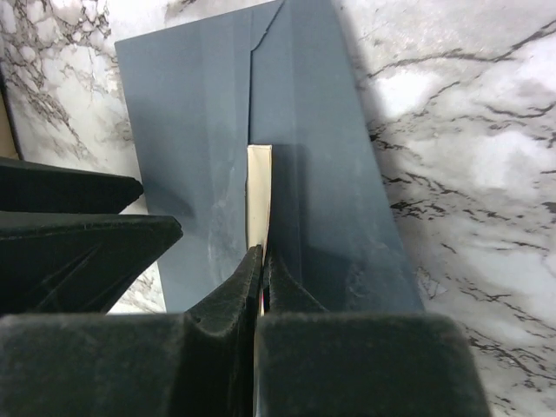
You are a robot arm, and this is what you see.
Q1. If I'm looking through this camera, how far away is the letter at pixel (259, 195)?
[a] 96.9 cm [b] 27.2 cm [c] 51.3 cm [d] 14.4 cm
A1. [d] 14.4 cm

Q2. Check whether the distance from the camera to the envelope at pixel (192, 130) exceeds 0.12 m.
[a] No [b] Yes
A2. [b] Yes

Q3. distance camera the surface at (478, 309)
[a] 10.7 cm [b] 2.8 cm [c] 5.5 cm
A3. [a] 10.7 cm

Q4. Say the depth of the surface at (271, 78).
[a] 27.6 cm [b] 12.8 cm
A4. [b] 12.8 cm

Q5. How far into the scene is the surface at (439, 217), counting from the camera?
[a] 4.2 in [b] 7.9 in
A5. [a] 4.2 in

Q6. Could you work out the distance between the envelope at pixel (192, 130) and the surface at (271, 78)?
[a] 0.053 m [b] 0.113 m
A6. [a] 0.053 m

